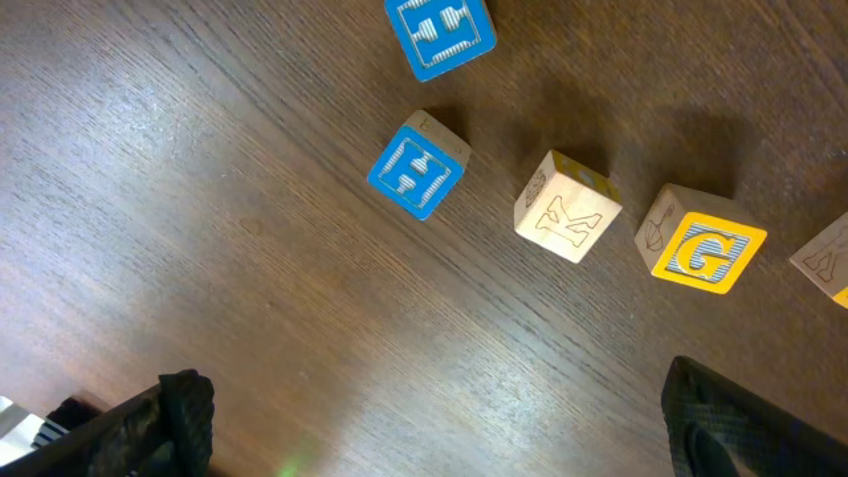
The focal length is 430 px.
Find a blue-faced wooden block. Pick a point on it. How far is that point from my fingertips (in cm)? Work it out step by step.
Where the fingertips would meet: pixel (420, 391), depth ~ 9.5 cm
Blue-faced wooden block: pixel (419, 167), depth ~ 16.8 cm
Forward = object depth - fingertip depth = 16.8 - 9.5 = 7.3 cm
Right of the fingertips ~ -0.1 cm
Down from the fingertips ~ -6.2 cm
Straight-line distance = sqrt(forward**2 + right**2 + down**2) = sqrt(7.3**2 + (-0.1)**2 + (-6.2)**2) = 9.6 cm
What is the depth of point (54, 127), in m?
0.232
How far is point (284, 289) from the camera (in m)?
0.254
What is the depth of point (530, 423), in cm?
26.7
